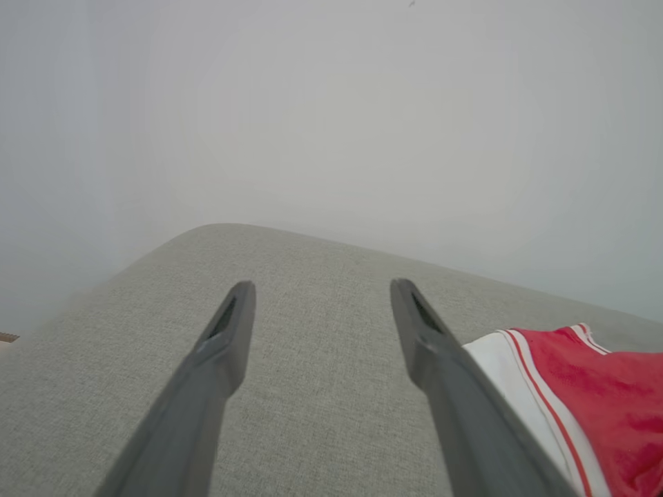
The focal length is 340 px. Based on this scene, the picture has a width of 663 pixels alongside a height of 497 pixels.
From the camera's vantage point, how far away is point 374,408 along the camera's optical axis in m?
0.249

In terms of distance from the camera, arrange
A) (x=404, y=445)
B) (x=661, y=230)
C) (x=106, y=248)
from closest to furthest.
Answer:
(x=404, y=445)
(x=661, y=230)
(x=106, y=248)

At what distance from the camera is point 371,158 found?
0.565 m

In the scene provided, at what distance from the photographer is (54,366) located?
0.252 metres

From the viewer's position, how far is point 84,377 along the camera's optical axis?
24.8 cm

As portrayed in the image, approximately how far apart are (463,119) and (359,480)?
19.45 inches

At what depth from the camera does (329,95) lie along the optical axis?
0.526 meters

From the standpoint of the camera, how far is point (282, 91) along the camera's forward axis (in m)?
0.533

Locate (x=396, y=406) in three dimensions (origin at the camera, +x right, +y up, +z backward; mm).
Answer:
(47, -116, -252)

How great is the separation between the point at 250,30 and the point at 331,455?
554 mm

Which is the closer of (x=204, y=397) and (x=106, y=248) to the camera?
(x=204, y=397)

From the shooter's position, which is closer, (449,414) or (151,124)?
(449,414)

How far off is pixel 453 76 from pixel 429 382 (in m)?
0.525

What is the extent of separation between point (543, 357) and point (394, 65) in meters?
0.426

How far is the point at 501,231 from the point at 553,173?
122 mm

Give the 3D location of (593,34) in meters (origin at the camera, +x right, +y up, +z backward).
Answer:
(0.357, 0.291, -0.440)

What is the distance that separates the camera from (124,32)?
52.2cm

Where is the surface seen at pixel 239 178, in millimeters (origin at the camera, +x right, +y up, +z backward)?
(-170, 129, -617)

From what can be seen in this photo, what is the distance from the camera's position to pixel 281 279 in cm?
37.4

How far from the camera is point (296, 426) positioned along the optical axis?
0.235m

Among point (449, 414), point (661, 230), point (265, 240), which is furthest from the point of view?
point (661, 230)

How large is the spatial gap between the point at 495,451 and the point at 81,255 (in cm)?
84.1

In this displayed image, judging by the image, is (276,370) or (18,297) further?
(18,297)
